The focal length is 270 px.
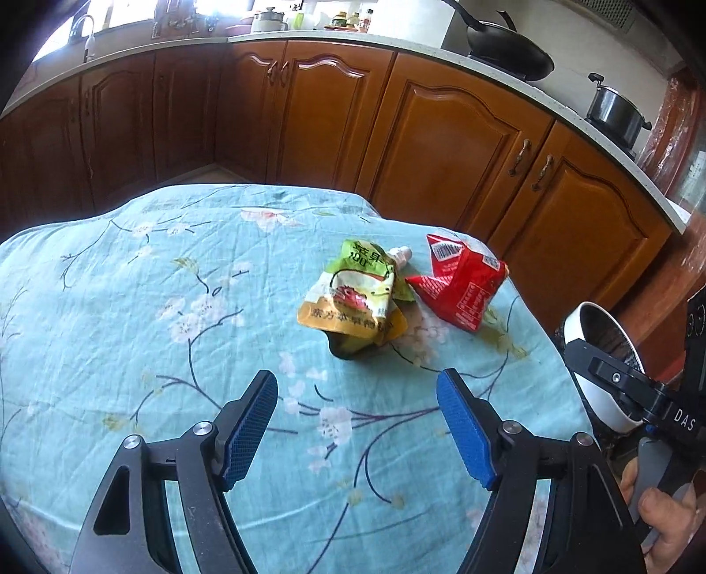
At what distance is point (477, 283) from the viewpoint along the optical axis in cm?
20.0

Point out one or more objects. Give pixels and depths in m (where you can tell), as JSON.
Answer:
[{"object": "red wrapper", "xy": [459, 275], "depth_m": 0.203}, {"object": "wok", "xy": [507, 52]}, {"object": "white-rimmed bin", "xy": [608, 333]}, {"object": "teal flowered tablecloth", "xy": [132, 317], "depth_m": 0.160}, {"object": "pot", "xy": [617, 112]}]

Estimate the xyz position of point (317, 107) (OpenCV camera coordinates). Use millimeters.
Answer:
(-134, -666, 758)

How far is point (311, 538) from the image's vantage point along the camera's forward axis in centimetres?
10.5

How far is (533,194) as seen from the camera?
1.849 feet

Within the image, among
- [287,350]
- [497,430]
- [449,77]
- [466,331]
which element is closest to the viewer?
[497,430]

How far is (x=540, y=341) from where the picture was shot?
0.803ft

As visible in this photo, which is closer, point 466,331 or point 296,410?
point 296,410

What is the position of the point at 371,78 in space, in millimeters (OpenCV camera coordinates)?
(43, -661, 609)

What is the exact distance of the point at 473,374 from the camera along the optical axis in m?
0.20

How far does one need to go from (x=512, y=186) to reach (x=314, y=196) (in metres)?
0.52

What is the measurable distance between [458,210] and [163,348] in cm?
76.9

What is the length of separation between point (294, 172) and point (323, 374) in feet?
3.29

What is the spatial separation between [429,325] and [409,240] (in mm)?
118

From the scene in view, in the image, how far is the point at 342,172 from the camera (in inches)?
34.11

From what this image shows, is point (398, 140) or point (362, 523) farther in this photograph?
point (398, 140)

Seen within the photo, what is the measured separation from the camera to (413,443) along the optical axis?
0.16m

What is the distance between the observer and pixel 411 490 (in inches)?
5.33
